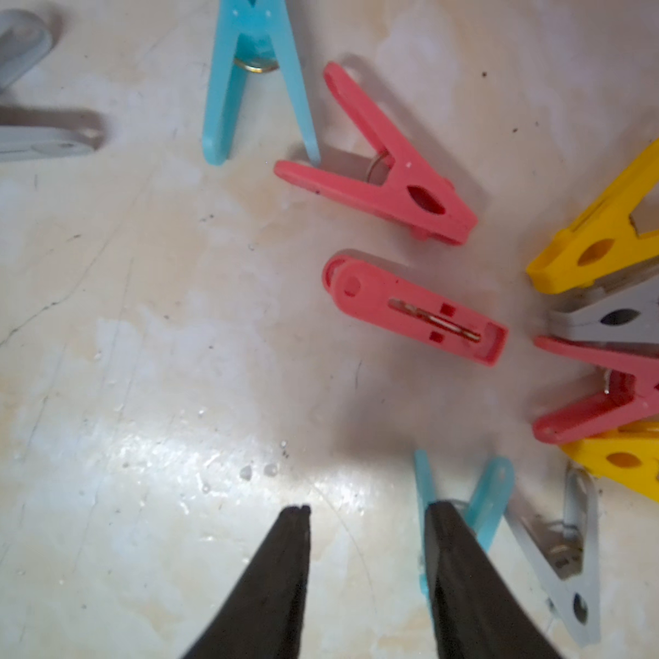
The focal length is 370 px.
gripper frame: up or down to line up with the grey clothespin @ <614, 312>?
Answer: Shift up.
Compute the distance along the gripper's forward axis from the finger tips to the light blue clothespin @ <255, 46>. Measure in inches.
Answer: It's 2.2 in.
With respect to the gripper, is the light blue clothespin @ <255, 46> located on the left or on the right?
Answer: The light blue clothespin @ <255, 46>? left.
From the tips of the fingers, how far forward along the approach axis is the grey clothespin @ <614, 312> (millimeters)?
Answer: It's 42 mm.
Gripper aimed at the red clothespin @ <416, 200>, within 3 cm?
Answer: No
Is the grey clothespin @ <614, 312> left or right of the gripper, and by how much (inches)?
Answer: From here, 2.8 in to the right.
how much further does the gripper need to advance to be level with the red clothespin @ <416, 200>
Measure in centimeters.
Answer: The red clothespin @ <416, 200>: 5.0 cm.
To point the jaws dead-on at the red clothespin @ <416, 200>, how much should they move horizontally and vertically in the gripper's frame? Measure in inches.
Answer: The gripper should go 0.4 in to the right and 2.8 in up.
